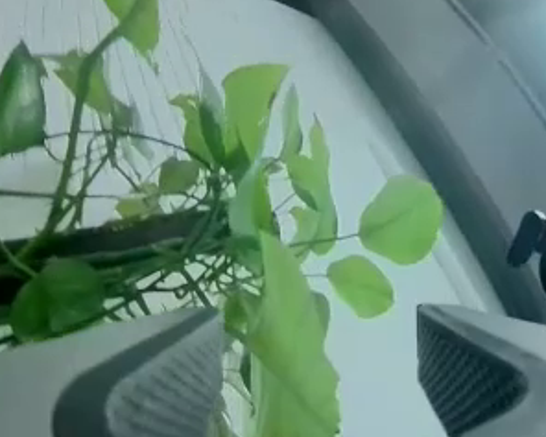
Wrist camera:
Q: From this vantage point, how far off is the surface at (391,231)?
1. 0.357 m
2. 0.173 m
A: 1. 0.357 m
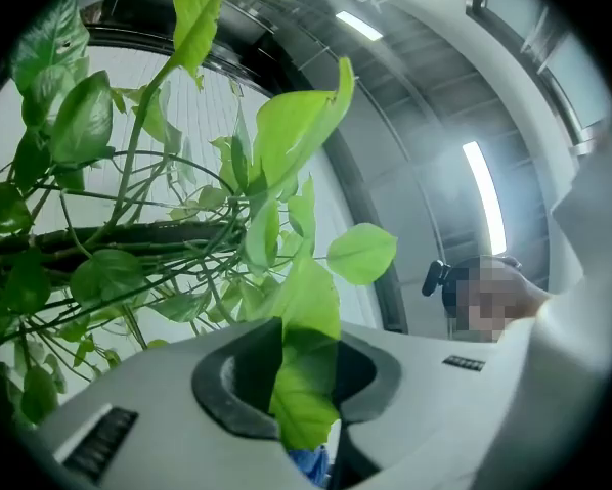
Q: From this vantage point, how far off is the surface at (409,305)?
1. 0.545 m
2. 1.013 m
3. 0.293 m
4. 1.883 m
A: 4. 1.883 m
